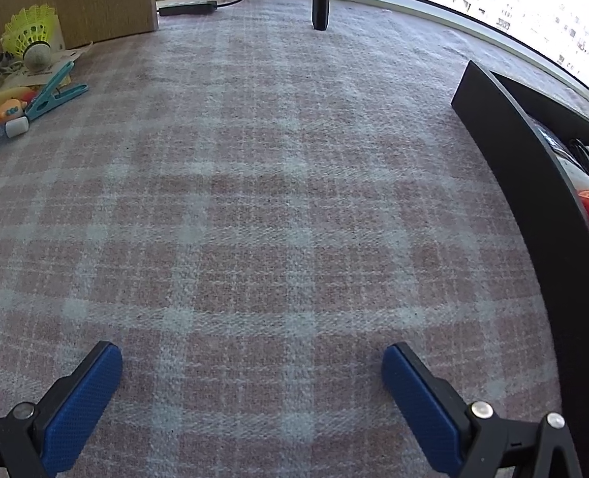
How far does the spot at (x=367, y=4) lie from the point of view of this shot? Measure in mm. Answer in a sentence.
The estimated depth of the spot at (x=367, y=4) from the camera is 344 millimeters.
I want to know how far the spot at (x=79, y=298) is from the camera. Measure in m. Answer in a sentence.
The distance from the camera to the spot at (x=79, y=298) is 0.108 meters.
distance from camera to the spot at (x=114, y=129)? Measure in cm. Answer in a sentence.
Seen from the camera, the spot at (x=114, y=129) lies at a depth of 16.2 centimeters.
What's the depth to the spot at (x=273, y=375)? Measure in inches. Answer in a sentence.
Measured from the camera, the spot at (x=273, y=375) is 4.2 inches away.
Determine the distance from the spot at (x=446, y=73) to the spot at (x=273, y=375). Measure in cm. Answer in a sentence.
The Euclidean distance from the spot at (x=446, y=73) to the spot at (x=273, y=375) measures 31.0 centimeters.
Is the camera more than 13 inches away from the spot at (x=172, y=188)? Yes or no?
No
